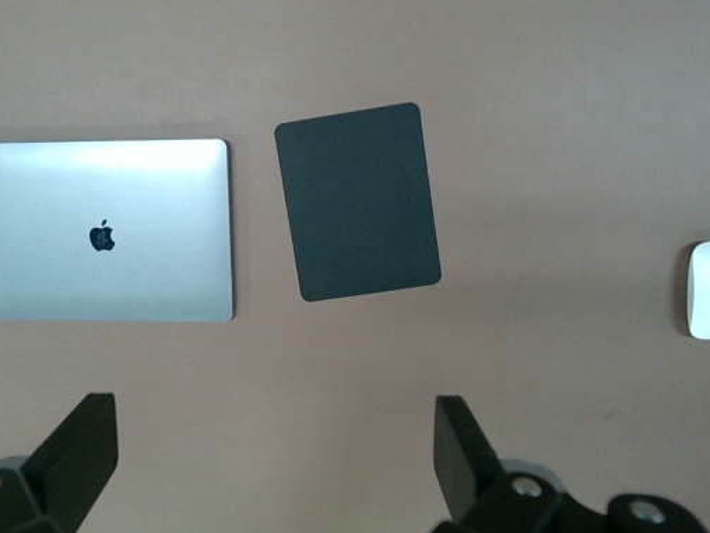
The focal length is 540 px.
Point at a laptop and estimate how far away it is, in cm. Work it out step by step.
Position in the image: (98, 230)
Edges: (99, 141), (103, 320)
Apparent size = sqrt((103 - 99)^2 + (320 - 141)^2) = 179 px
Actual size ≈ 21.2 cm
Distance from the camera = focal length * actual size / apparent size = 540 * 21.2 / 179 = 64.0 cm
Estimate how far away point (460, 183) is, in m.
0.61
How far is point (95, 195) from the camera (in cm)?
62.6
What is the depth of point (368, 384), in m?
0.65
